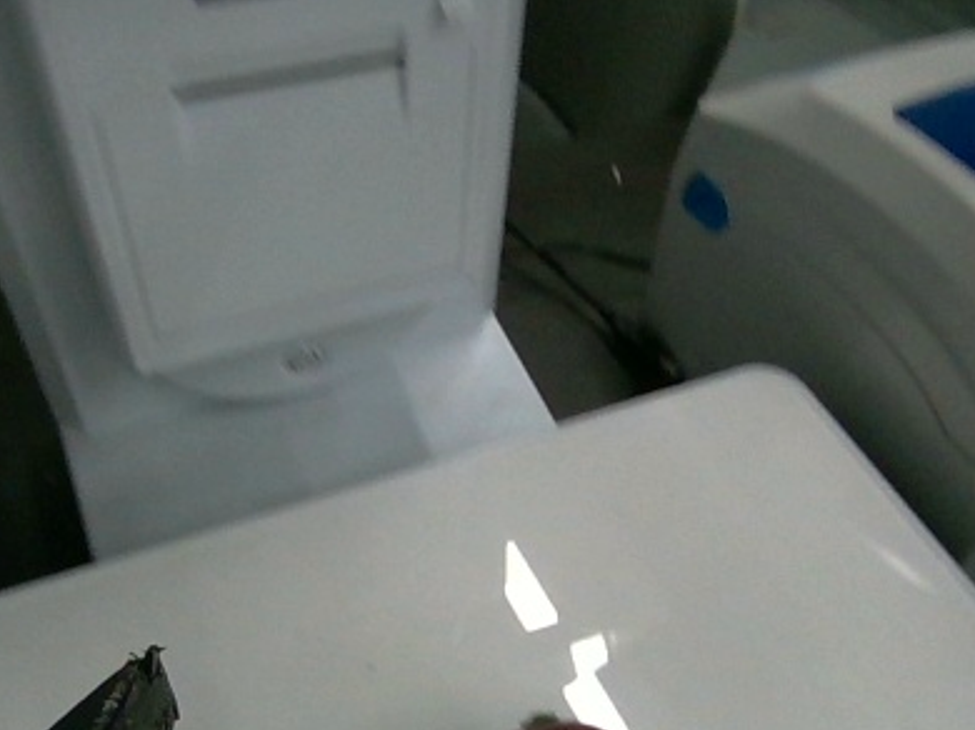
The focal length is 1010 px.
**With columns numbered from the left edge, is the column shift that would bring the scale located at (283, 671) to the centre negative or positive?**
positive

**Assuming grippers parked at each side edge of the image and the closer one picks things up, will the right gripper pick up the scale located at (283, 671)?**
no

